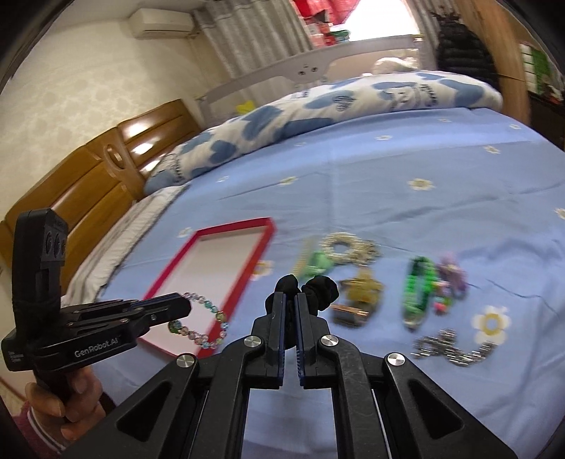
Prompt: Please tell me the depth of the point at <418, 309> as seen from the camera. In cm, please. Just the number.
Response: 17.9

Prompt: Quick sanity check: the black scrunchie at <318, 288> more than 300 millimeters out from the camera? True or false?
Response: false

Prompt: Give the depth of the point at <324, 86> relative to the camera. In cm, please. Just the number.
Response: 87.8

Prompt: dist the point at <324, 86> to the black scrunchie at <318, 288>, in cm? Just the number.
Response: 111.2

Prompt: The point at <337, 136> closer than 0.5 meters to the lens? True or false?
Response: false

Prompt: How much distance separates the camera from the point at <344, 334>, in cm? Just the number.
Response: 20.8

